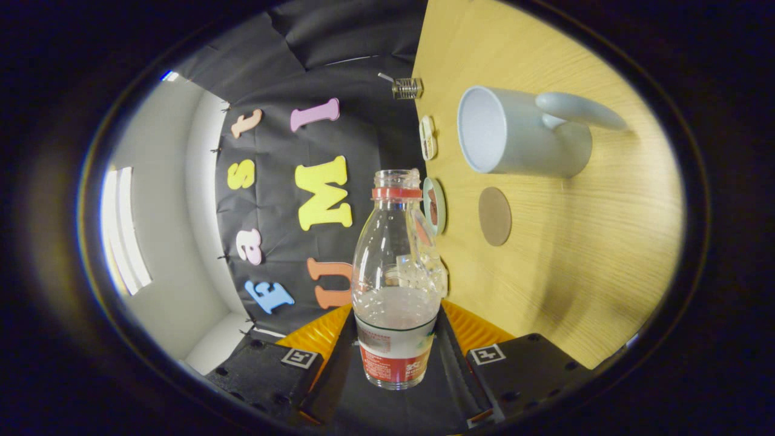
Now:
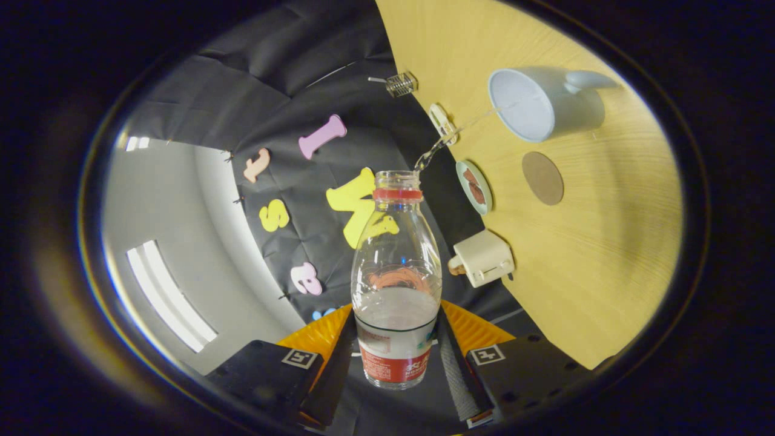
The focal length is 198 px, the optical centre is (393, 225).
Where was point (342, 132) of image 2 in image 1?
[335, 116]
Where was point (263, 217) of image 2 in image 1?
[230, 172]
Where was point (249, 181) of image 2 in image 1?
[232, 136]
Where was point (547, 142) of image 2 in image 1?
[509, 180]
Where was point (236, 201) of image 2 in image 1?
[213, 150]
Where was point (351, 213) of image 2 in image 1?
[312, 194]
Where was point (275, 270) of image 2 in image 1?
[223, 228]
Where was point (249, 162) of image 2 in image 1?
[241, 118]
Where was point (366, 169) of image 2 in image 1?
[340, 157]
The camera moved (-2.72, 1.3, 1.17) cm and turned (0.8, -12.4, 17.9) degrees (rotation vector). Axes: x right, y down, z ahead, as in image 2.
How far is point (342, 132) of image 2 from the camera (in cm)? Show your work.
Same point in image 1: (335, 116)
Lens distortion: too large to triangulate
Depth by eye ~ 86.5 cm
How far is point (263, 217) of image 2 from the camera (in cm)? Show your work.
Same point in image 1: (230, 172)
Lens distortion: too large to triangulate
Depth by eye ~ 114.0 cm
